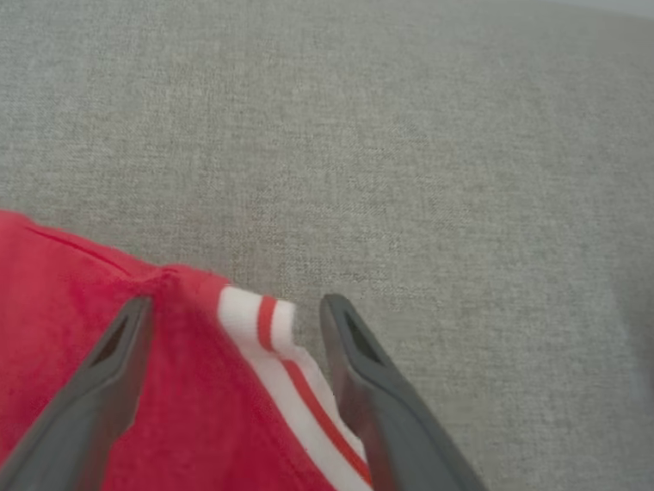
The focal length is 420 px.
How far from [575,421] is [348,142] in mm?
117

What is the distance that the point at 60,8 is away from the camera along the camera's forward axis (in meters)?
0.16

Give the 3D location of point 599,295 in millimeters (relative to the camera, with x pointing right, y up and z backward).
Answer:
(92, -18, -158)

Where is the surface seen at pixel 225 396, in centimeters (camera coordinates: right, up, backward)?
(-2.7, -4.1, -10.9)

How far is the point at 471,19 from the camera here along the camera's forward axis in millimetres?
214

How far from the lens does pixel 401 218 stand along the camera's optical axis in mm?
151

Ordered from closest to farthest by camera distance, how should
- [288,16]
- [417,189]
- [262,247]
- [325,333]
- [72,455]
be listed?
1. [72,455]
2. [325,333]
3. [262,247]
4. [417,189]
5. [288,16]

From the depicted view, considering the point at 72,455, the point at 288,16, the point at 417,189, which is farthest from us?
the point at 288,16

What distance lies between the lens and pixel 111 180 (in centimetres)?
13.1

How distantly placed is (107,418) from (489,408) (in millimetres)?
109

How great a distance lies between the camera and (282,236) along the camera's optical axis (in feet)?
0.45

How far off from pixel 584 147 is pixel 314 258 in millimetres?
124

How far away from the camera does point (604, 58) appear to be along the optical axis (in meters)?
0.22

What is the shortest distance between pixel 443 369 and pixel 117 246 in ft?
0.35

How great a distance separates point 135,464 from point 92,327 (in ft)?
0.13

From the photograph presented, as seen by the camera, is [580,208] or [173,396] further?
[580,208]

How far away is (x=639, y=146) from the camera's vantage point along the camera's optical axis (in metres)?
0.20

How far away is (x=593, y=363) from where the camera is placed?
0.15 meters

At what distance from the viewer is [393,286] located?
0.456 feet

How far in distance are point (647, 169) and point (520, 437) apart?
0.13 meters

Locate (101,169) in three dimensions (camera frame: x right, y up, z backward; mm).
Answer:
(-74, 26, -132)

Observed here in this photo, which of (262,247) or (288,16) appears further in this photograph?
(288,16)

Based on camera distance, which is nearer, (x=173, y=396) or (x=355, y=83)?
(x=173, y=396)
